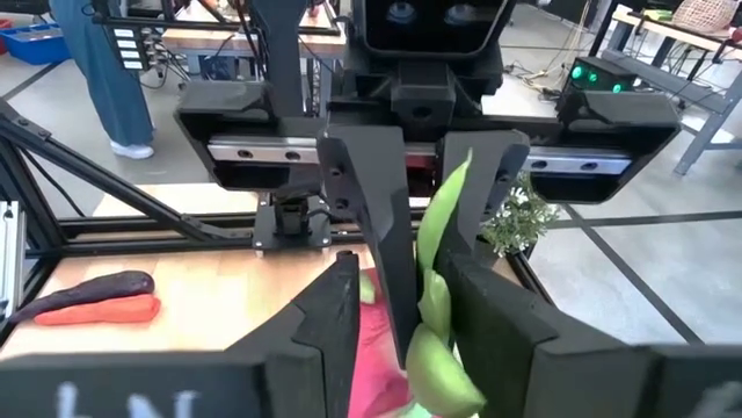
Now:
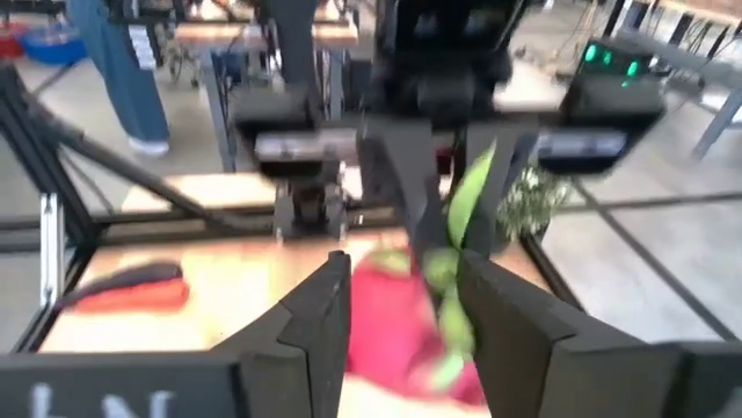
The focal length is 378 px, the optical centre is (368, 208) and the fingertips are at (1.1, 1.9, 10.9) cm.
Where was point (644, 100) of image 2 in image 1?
[653, 112]
